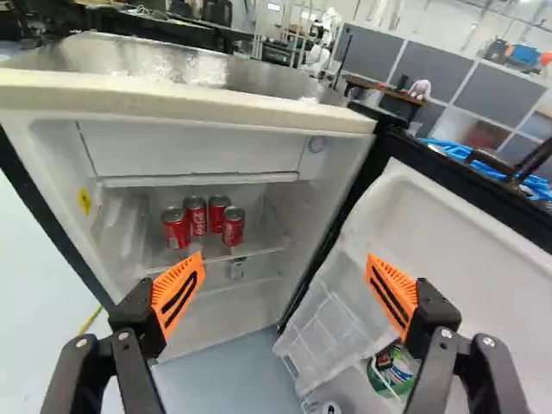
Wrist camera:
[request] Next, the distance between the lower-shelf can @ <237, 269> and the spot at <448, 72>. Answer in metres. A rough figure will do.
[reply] Around 3.42 m.
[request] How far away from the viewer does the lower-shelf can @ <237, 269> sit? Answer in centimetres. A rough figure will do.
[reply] Around 65 cm.
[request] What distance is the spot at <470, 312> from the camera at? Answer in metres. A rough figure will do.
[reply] Around 0.26 m.
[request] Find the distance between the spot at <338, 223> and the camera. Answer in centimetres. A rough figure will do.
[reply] Around 43 cm.
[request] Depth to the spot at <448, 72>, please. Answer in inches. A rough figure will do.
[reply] Around 97 in.
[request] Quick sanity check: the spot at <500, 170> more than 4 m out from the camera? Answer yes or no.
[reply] No.
